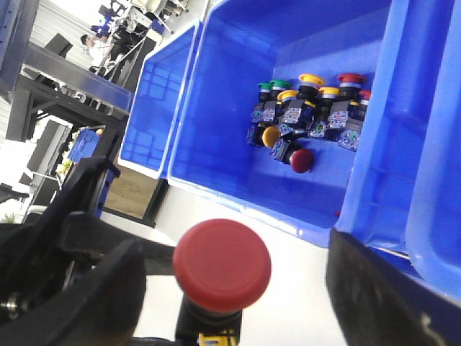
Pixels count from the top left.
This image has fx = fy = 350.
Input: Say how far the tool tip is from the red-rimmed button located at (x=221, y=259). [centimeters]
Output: 2.4 centimeters
